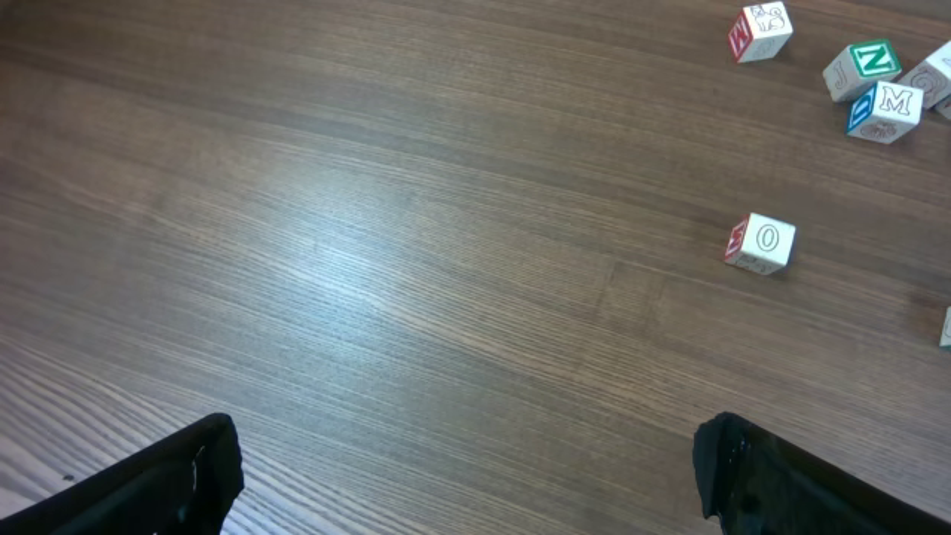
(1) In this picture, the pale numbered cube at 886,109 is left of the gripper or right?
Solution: right
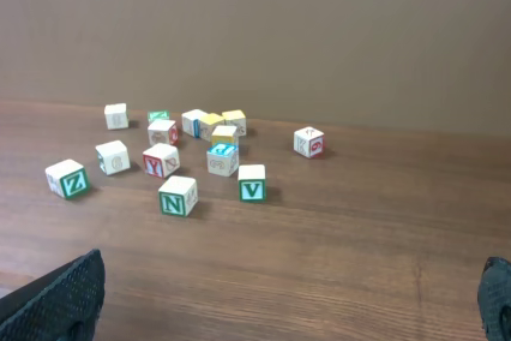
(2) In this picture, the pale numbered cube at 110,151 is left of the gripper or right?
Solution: left
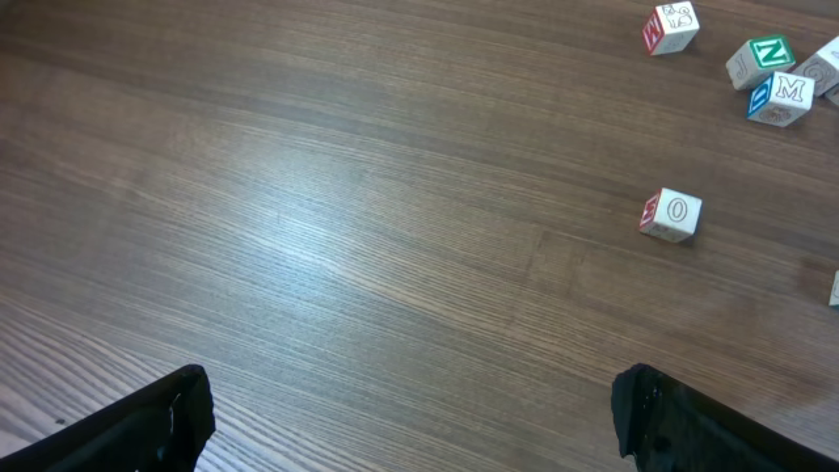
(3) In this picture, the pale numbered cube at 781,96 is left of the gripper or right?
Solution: right
